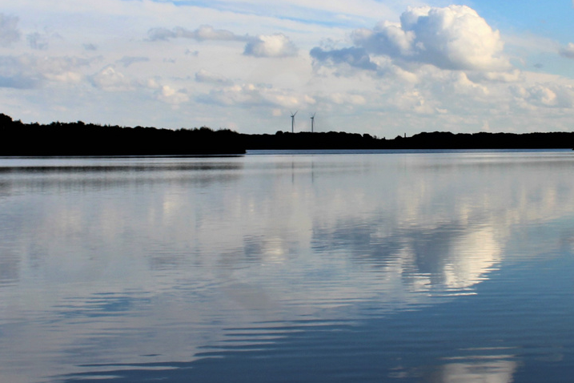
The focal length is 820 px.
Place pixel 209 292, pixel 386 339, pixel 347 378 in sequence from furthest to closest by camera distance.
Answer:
1. pixel 209 292
2. pixel 386 339
3. pixel 347 378

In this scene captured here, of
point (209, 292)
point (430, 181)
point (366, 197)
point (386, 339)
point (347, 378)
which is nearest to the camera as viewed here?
point (347, 378)

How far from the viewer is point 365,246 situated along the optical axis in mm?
28332

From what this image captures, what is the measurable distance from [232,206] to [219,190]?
54.1 feet

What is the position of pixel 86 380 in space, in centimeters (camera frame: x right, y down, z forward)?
(-296, 283, 1341)

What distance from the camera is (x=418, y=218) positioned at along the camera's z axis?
38202 millimetres

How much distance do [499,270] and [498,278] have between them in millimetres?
1326

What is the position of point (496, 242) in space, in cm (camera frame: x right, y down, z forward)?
(740, 183, 2863)

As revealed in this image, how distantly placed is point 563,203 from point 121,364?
119 feet

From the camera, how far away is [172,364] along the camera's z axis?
1413 centimetres

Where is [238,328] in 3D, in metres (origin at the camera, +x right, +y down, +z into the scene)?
(-0.88, 2.62, 16.54)

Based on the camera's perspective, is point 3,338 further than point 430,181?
No

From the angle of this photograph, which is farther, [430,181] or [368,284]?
[430,181]

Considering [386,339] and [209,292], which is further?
[209,292]

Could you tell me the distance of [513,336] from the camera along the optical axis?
49.0 ft

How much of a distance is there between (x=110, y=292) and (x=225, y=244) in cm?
902

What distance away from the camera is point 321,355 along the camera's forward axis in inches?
560

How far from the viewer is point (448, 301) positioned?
18.4 metres

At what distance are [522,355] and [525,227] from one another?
20.7 meters

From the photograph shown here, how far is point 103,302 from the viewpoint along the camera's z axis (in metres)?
19.9

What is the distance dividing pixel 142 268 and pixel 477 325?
11.9 metres

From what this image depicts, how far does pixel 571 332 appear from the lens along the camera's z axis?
15.0m

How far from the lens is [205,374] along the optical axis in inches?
528
